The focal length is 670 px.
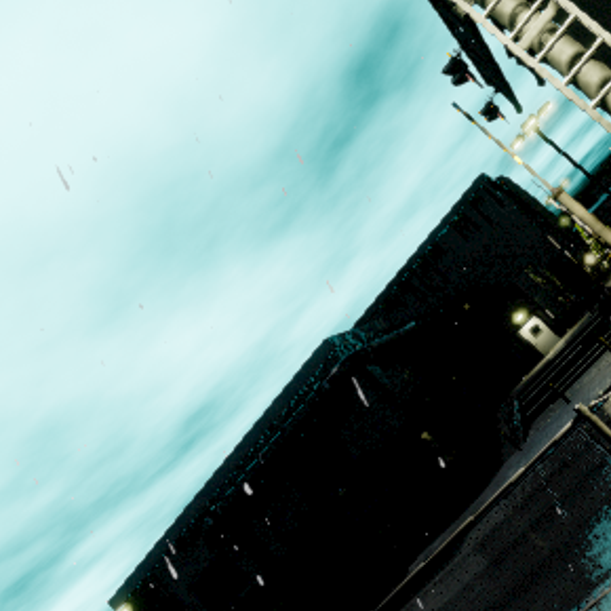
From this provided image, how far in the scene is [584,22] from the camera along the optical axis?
8592 mm

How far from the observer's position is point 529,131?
30156 mm

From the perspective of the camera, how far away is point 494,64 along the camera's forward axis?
12.4 meters

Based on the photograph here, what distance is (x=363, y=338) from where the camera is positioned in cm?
3744

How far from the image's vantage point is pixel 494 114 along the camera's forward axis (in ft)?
54.2

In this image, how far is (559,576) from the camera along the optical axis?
13907 millimetres

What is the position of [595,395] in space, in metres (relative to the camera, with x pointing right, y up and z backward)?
(11.79, -3.67, -25.93)

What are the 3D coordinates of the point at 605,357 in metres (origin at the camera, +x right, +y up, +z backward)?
(15.01, -2.62, -31.93)

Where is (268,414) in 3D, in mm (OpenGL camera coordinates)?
(-1724, -5784, -35174)

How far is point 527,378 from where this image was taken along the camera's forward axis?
135 ft

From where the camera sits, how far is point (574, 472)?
20.0 m

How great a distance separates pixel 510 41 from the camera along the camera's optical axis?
29.5ft
